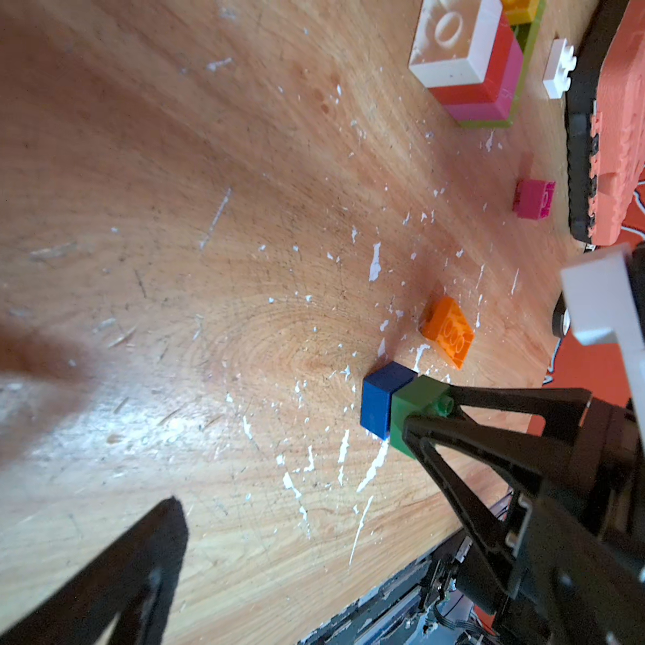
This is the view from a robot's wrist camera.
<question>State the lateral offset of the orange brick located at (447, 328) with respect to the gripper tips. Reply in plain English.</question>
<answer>Probably 2.6 inches to the right.</answer>
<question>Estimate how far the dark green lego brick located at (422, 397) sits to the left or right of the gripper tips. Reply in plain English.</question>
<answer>About 1.5 inches to the right.</answer>
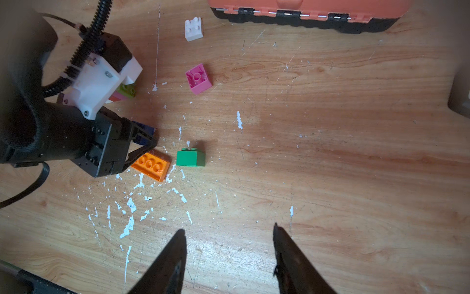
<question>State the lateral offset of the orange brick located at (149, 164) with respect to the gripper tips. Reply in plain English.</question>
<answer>Probably 5.4 inches to the left.</answer>
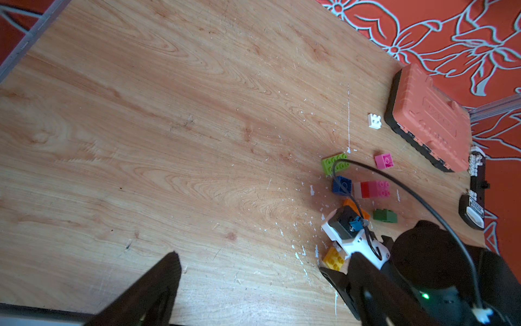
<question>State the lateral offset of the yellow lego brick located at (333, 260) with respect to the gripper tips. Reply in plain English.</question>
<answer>Probably 5.0 inches to the right.</answer>
